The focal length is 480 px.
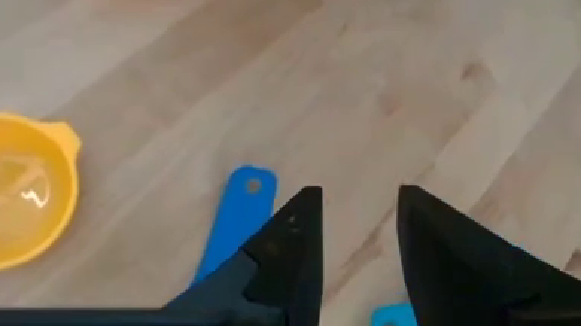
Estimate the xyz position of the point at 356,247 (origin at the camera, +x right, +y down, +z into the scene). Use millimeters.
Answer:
(44, 56, 322)

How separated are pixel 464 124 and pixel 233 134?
7.12 inches

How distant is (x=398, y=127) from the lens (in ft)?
1.134

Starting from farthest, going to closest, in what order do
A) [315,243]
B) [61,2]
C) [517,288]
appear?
1. [61,2]
2. [315,243]
3. [517,288]

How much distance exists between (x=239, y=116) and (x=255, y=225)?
69 mm

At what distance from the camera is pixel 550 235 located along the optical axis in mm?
379

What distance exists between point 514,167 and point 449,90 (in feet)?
0.271

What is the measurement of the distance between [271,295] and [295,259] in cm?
1.0

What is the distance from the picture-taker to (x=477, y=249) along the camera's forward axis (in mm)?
73

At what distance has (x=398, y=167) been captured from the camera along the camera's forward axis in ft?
1.119

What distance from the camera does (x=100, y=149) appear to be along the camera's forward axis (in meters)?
0.279

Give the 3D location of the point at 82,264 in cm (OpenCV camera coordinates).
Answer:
(-11.1, 5.4, 26.8)

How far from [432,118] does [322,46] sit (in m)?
0.100

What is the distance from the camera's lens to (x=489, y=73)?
382 millimetres

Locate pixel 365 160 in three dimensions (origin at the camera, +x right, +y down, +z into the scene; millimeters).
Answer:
(52, -2, 333)

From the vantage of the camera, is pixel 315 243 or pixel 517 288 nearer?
pixel 517 288

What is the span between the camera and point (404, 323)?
0.300m

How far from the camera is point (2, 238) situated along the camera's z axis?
249 millimetres

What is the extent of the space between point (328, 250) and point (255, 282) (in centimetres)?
25.5

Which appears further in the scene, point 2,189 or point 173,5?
point 173,5

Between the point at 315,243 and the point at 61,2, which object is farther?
the point at 61,2

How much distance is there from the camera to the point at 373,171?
33.4 cm

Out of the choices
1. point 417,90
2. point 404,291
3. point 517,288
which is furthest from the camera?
point 417,90
